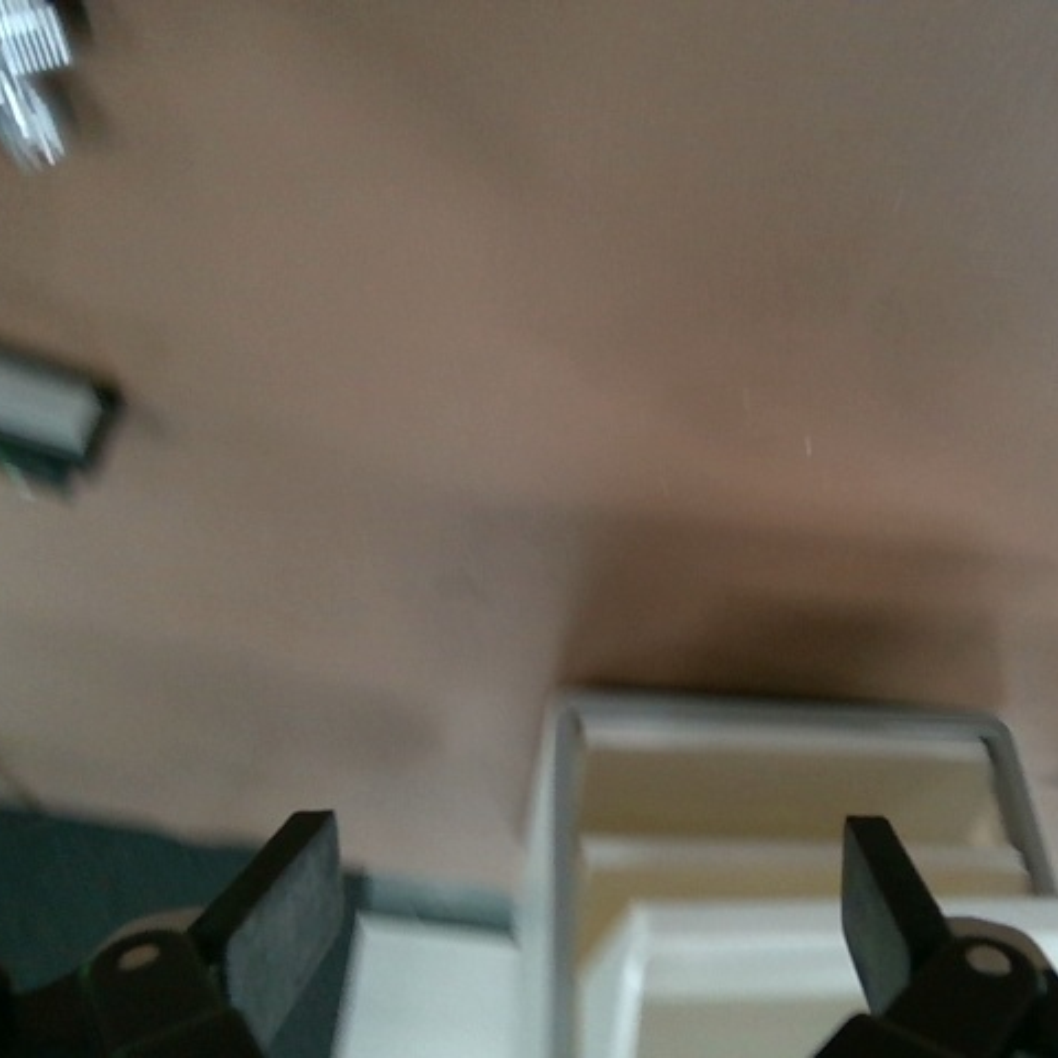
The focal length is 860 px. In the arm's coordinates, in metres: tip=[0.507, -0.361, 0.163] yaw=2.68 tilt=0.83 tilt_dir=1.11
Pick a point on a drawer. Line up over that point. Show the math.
Drawer: pixel (772, 763)
Going straight down, the gripper lands at: (603, 303)
Gap right in the image ≈ 0.088 m
Gap up in the image ≈ -0.329 m
Image right, in the arm's axes = (cos(yaw), sin(yaw)) = (cos(2.68), sin(2.68)) = (-0.895, 0.445)
Image up, in the arm's axes = (-sin(yaw), cos(yaw)) = (-0.445, -0.895)
Move = gap right × image right + gap up × image up = 0.088 × (-0.895, 0.445) + (-0.329) × (-0.445, -0.895) = (0.068, 0.334) m
Goal = tip + move = (0.507, -0.361) + (0.068, 0.334) = (0.575, -0.027) m
Distance to move = √(0.068² + 0.334²) = 0.341 m
Lined up already (within 0.02 m)? 0.341 ≥ 0.02, so no
